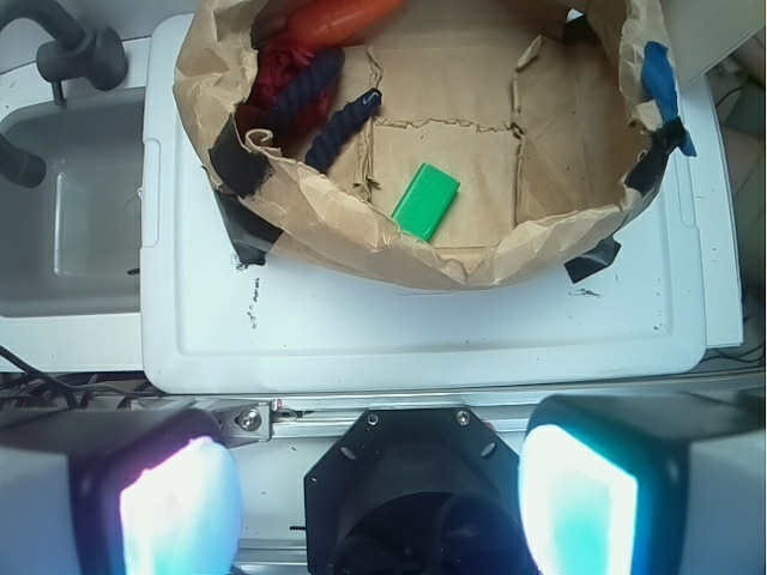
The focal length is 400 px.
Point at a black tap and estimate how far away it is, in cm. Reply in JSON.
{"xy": [20, 163], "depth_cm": 32.3}
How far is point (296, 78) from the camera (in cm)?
24.5
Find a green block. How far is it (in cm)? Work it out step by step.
Pixel: (427, 200)
Endpoints: (405, 190), (444, 213)
Apparent size = √((444 − 405)² + (213 − 190)²) = 45 px
True size ≈ 3.0 cm
Distance = focal length × true size / apparent size = 400 × 3.0 / 45 = 26.7 cm
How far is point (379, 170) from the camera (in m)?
0.28
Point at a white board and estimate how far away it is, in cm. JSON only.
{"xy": [420, 334], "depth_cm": 27.7}
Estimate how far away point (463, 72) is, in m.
0.28
